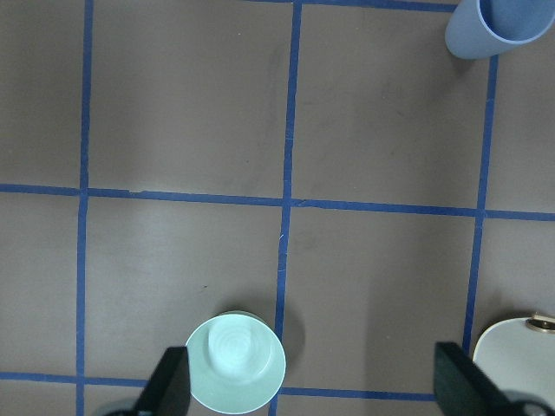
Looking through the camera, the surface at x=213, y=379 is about 50 centimeters away.
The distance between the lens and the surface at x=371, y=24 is 47 centimeters.
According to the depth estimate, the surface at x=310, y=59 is 47 centimeters from the camera.
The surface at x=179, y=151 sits 48 centimeters from the camera.
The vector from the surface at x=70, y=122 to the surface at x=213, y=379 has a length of 36 centimeters.
